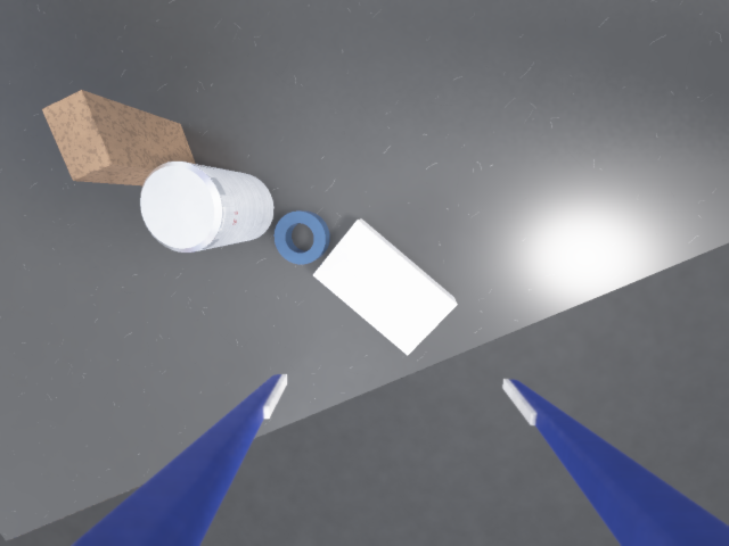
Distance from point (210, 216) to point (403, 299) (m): 0.194 metres
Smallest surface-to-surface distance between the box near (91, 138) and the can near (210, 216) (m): 0.024 metres
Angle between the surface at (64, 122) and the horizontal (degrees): 0 degrees
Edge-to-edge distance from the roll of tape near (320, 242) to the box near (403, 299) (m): 0.008 metres
